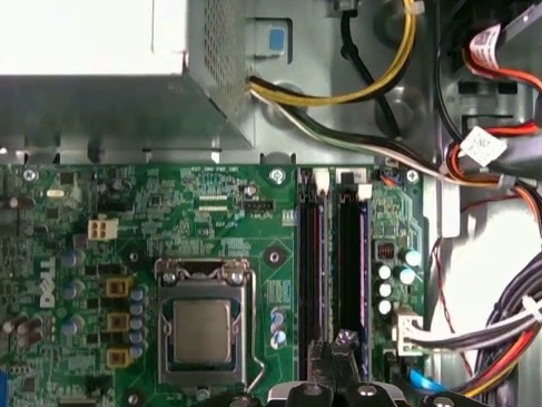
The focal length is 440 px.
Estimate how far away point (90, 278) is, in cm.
23.4
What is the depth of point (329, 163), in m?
0.246
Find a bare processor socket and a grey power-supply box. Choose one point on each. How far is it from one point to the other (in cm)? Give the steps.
Bare processor socket: at (203, 332), depth ≈ 22.8 cm
Grey power-supply box: at (72, 5), depth ≈ 9.6 cm
Offset in the image plane ≈ 11.5 cm
Depth offset = 22.8 - 9.6 = 13.2 cm
Total distance = √(offset in the image plane² + depth offset²) = √(11.5² + 13.2²) = 17.5 cm
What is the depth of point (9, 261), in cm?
23.4
